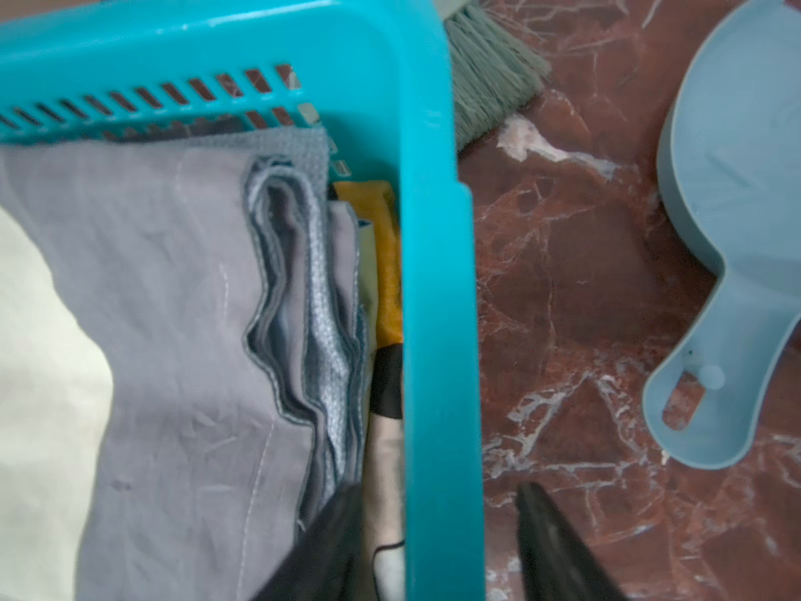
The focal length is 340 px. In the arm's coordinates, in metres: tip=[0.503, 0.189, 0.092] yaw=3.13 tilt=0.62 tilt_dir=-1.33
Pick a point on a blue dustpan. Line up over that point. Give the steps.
Blue dustpan: pixel (800, 181)
Spot straight below the gripper: (441, 494)
Error right in the image ≈ 0.157 m
Error up in the image ≈ 0.112 m
Image right, in the arm's axes = (cos(yaw), sin(yaw)) = (cos(3.13), sin(3.13)) = (-1.000, 0.012)
Image up, in the arm's axes = (-sin(yaw), cos(yaw)) = (-0.012, -1.000)
Move = error right * image right + error up * image up = 0.157 * (-1.000, 0.012) + 0.112 * (-0.012, -1.000) = (-0.158, -0.110) m
Target = tip + move = (0.503, 0.189) + (-0.158, -0.110) = (0.345, 0.079) m
Distance to move = sqrt((-0.158)^2 + (-0.110)^2) = 0.193 m
Lined up already (within 0.02 m)? 0.193 >= 0.02, so no
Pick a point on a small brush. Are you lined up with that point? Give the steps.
Small brush: pixel (487, 68)
Spot straight below the gripper: (441, 494)
Error right in the image ≈ 0.013 m
Error up in the image ≈ 0.180 m
Image right, in the arm's axes = (cos(yaw), sin(yaw)) = (cos(3.13), sin(3.13)) = (-1.000, 0.012)
Image up, in the arm's axes = (-sin(yaw), cos(yaw)) = (-0.012, -1.000)
Move = error right * image right + error up * image up = 0.013 * (-1.000, 0.012) + 0.180 * (-0.012, -1.000) = (-0.015, -0.180) m
Target = tip + move = (0.503, 0.189) + (-0.015, -0.180) = (0.488, 0.009) m
Distance to move = sqrt((-0.015)^2 + (-0.180)^2) = 0.181 m
Lined up (within 0.02 m)? 0.181 >= 0.02, so no
